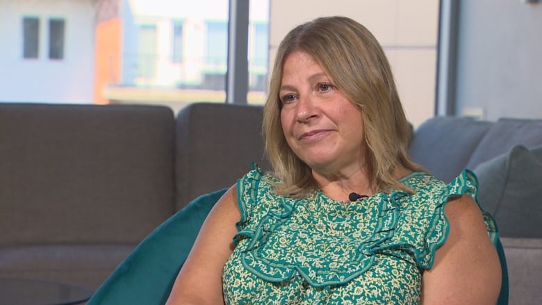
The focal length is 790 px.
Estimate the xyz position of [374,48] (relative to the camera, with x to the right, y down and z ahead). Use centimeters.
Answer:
(21, -22, 164)

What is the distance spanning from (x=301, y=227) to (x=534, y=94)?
2.31 meters

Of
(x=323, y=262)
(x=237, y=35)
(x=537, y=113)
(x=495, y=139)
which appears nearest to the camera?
(x=323, y=262)

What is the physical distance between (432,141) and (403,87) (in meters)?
1.51

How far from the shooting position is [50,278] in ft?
9.89

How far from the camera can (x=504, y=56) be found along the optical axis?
403 centimetres

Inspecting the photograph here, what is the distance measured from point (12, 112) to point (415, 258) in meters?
2.38

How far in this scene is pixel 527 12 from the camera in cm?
374

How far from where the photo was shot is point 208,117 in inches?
139

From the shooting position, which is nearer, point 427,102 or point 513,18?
point 513,18

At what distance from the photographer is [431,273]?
4.90 ft

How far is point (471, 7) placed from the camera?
187 inches

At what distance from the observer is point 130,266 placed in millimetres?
1697

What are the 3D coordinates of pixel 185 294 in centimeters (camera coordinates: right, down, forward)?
(-17, 29, 159)

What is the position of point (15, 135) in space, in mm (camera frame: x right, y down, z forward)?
(-1096, -72, 3381)

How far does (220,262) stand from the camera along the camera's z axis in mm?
1633

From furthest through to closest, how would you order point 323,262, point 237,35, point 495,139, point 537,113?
point 237,35 > point 537,113 > point 495,139 > point 323,262

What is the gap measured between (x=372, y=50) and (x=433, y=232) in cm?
40

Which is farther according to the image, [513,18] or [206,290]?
[513,18]

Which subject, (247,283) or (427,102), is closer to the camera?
(247,283)

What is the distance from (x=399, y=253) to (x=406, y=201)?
13 cm

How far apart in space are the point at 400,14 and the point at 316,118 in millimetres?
3518

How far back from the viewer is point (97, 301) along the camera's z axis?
1640 mm
